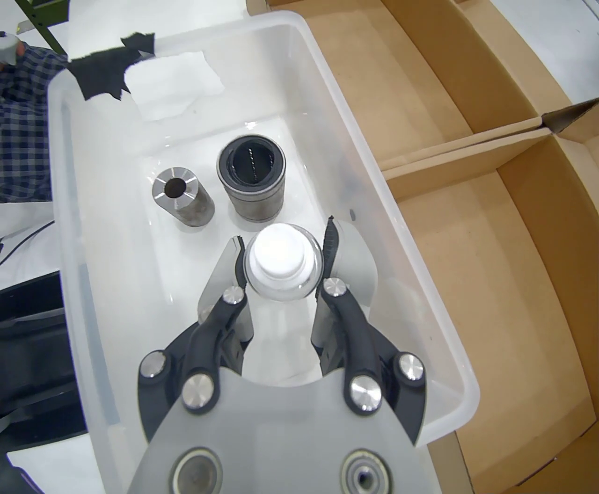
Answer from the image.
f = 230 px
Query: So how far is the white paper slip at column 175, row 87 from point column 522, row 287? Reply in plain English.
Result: That's roughly 15.7 inches.
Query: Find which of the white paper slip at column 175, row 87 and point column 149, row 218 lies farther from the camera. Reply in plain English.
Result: Point column 149, row 218, I'd say.
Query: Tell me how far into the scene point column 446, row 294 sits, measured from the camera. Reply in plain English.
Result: The depth is 8.6 inches.
